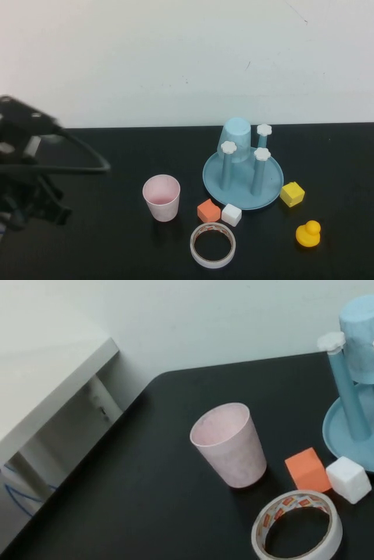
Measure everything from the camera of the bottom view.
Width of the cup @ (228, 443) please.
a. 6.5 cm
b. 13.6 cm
a.
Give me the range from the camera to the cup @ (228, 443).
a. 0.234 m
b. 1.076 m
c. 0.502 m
c.
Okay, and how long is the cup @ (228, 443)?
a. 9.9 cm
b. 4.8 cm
a.
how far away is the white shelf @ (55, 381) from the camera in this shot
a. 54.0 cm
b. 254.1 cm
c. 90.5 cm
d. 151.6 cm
c.
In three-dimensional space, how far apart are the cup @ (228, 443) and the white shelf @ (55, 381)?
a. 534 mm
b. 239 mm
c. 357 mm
a.
